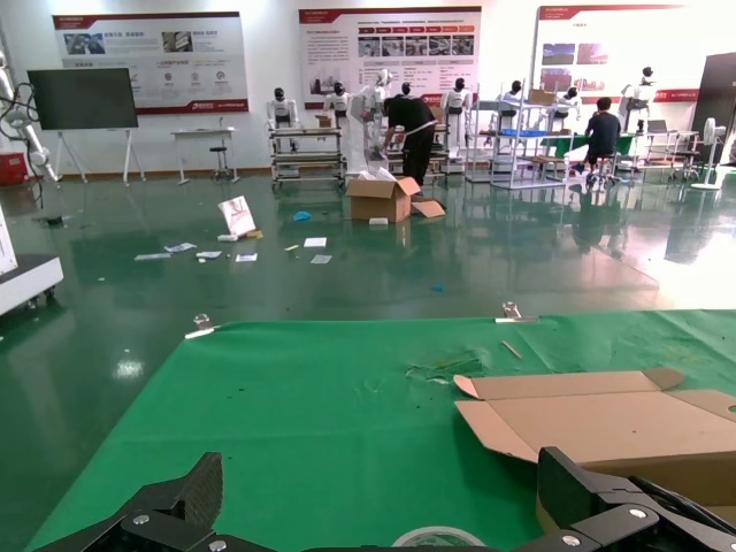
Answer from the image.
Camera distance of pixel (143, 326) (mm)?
2288 mm
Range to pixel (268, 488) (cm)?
47.4 cm
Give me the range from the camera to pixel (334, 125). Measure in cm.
529.4 cm
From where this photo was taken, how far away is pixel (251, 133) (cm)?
586.0 cm
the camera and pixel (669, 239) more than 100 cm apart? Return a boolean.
true
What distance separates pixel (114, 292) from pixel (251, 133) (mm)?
3729 mm
